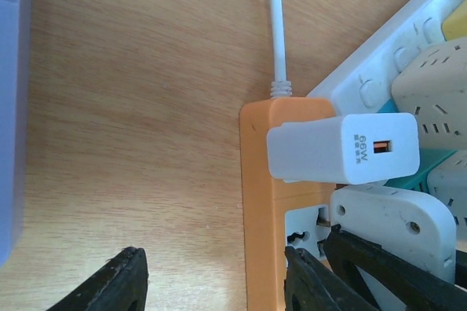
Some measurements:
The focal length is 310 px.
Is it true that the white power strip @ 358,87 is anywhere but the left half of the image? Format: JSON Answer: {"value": "yes"}
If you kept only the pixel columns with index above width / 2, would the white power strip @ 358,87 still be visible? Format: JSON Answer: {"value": "yes"}
